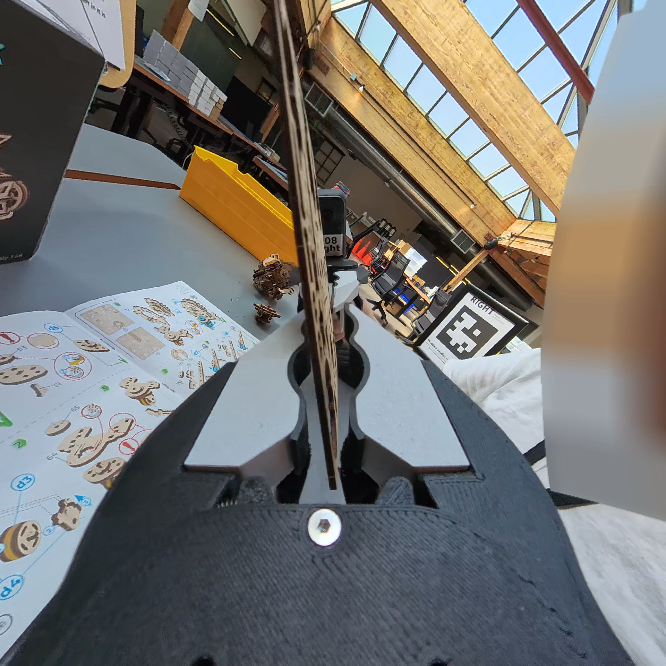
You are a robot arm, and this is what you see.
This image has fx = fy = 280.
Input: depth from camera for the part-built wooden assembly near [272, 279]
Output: 20.2 inches.
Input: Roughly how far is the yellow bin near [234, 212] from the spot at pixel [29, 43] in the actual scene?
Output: 17.5 inches.
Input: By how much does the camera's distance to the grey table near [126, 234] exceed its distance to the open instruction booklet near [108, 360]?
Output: 5.9 inches.
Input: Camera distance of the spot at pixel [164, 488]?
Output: 2.4 inches.
